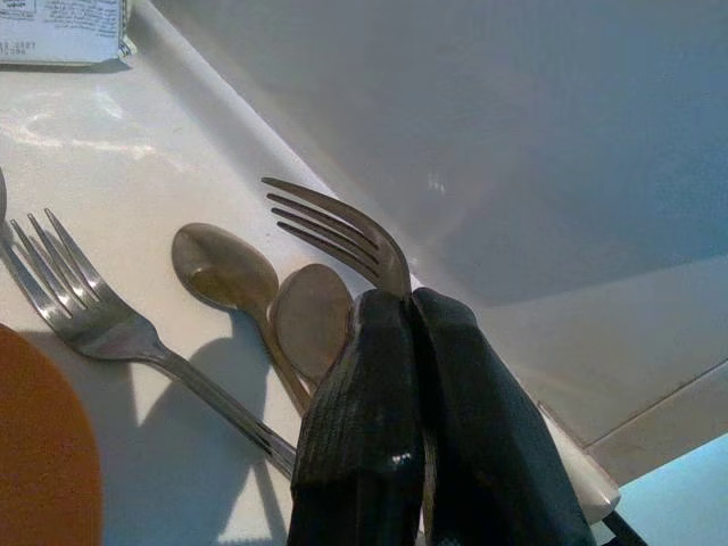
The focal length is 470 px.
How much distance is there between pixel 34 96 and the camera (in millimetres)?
246

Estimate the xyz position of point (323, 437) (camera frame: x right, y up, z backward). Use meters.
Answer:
(-0.006, -0.022, -0.062)

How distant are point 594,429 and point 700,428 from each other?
0.036 m

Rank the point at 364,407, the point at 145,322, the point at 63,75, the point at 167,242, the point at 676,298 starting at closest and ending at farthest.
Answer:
the point at 364,407
the point at 676,298
the point at 145,322
the point at 167,242
the point at 63,75

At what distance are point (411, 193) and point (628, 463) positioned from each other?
14.1cm

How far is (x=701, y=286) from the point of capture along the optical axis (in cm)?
14.6

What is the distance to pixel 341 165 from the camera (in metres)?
0.234

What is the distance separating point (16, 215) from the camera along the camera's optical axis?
190mm

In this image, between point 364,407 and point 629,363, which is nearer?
point 364,407

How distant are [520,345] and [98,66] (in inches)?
11.76

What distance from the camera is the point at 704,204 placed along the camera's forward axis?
0.462 ft

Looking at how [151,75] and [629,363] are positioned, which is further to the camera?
[151,75]

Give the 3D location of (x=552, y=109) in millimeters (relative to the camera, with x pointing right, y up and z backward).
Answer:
(66, 59, -163)

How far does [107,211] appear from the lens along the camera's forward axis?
0.706 ft

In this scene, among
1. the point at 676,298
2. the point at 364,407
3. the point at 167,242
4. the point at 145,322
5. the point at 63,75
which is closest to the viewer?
the point at 364,407

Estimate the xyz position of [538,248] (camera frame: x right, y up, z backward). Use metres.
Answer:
(0.066, 0.010, -0.178)

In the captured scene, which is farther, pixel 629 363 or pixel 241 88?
pixel 241 88

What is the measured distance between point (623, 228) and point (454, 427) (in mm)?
127

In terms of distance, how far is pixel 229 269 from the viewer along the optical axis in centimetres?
21.7

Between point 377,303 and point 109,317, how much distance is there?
129 millimetres

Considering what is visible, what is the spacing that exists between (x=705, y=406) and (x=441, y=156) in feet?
0.436

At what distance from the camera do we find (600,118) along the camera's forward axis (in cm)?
15.4

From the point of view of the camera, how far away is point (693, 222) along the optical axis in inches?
5.66
